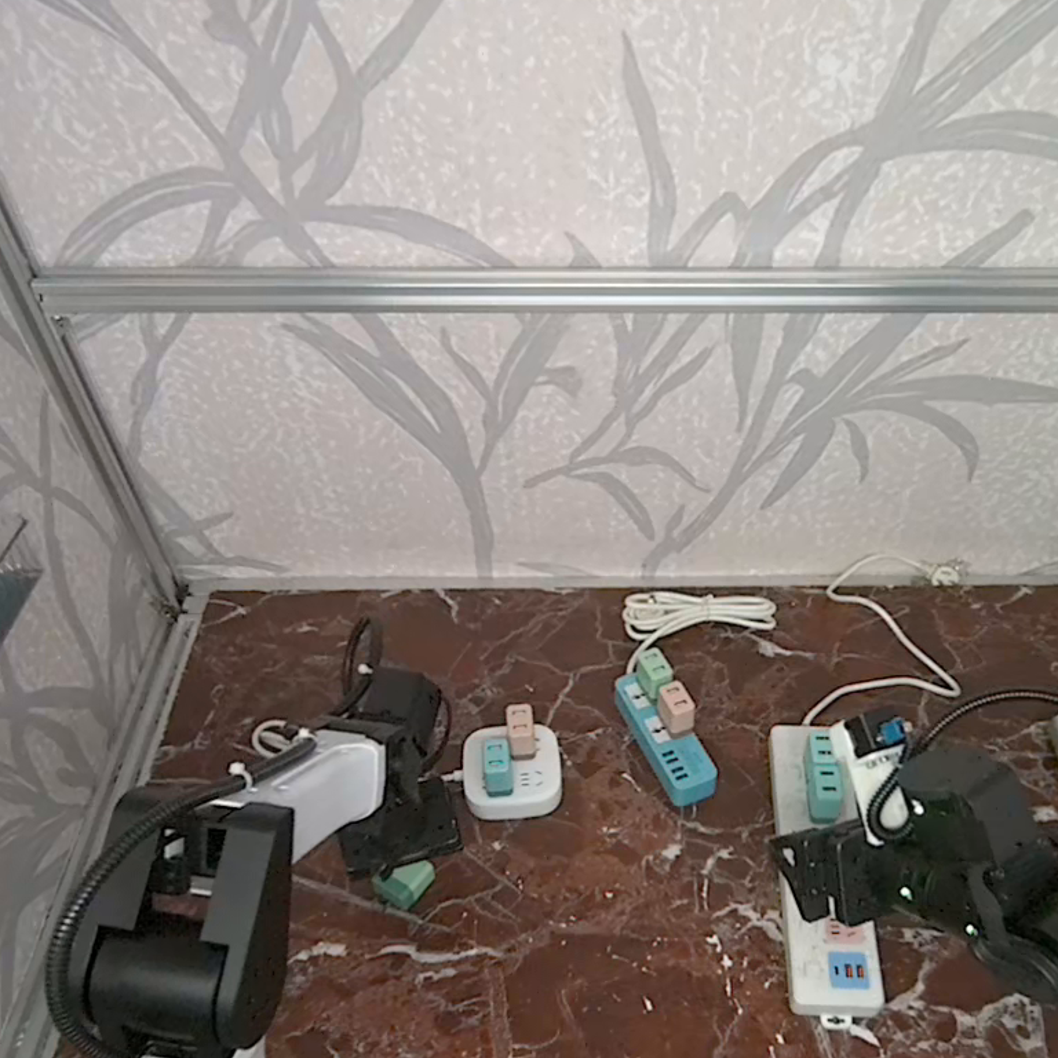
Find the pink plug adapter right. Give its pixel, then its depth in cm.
(677, 707), 103.8 cm
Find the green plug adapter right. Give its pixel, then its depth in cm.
(655, 672), 107.0 cm
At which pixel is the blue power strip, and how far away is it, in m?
(678, 766), 1.048 m
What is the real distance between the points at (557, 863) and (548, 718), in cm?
18.1
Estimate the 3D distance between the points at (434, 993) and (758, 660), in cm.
52.1
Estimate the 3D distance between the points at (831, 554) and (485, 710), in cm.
47.7
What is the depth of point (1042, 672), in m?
1.18
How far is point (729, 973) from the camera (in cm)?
93.2
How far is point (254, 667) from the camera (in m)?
1.18
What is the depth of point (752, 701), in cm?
113.9
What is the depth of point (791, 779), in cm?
104.1
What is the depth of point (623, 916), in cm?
96.9
